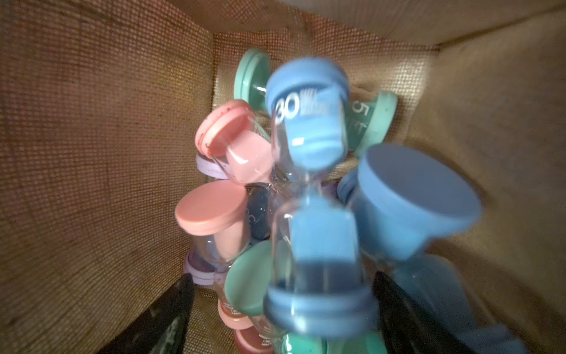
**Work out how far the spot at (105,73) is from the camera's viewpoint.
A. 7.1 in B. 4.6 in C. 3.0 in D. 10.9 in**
B

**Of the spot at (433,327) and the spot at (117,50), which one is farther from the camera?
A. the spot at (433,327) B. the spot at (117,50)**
B

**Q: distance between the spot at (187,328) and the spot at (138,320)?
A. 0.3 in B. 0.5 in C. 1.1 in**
C

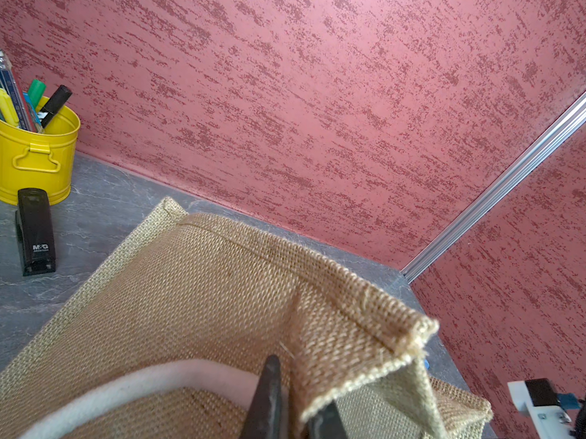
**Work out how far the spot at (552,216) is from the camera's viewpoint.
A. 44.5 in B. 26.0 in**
B

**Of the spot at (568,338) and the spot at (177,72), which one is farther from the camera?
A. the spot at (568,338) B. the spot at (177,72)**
A

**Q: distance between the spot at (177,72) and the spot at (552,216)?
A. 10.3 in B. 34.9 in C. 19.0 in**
B

